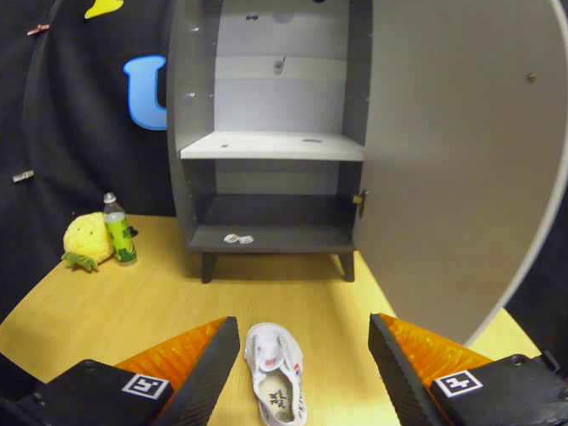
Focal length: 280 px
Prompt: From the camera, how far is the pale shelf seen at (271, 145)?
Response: Around 51.2 cm.

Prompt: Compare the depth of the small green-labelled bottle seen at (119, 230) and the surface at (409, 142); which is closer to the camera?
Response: Closer: the surface at (409, 142)

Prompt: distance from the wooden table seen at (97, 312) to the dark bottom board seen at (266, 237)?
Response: I get 43.6 cm.

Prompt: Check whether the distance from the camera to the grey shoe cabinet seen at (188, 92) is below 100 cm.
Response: yes

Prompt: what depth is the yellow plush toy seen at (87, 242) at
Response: 58.9 cm.

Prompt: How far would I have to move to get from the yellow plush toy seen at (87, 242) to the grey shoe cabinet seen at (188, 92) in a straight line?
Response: About 49.8 cm apart.

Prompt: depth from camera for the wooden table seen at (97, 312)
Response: I'd estimate 47.1 cm.

